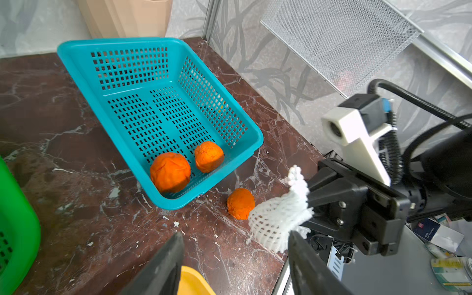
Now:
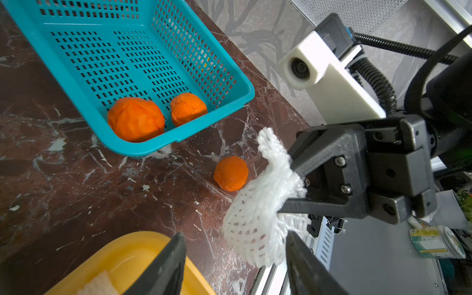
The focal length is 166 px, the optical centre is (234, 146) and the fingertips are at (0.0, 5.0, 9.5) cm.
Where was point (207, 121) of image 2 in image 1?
[225, 173]
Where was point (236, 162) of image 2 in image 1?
[248, 194]
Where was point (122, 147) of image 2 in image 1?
[163, 203]
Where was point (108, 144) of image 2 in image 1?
[151, 198]
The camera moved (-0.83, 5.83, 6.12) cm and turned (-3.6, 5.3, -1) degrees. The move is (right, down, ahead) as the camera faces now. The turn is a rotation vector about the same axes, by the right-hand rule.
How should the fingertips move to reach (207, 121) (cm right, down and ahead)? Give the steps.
Same point in image 1: (225, 173)
Lens distortion: small, but non-square pixels can throw off triangulation
Estimated depth ≈ 23.1 cm
Right of the camera ≈ -3.8 cm
Down from the camera ≈ -3.3 cm
From the fingertips = (right, down, depth) - fingertips = (-3.8, -3.3, 23.1) - (0.0, 5.0, 9.5) = (-3.8, -8.3, 13.6) cm
Between the fingers? no
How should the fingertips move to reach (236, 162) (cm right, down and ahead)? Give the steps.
Same point in image 1: (248, 194)
Lens distortion: small, but non-square pixels can throw off triangulation
Estimated depth ≈ 28.3 cm
Right of the camera ≈ 0.3 cm
Down from the camera ≈ 2.4 cm
From the fingertips = (right, down, depth) - fingertips = (0.3, 2.4, 28.3) - (0.0, 5.0, 9.5) = (0.3, -2.6, 18.8) cm
Between the fingers? no
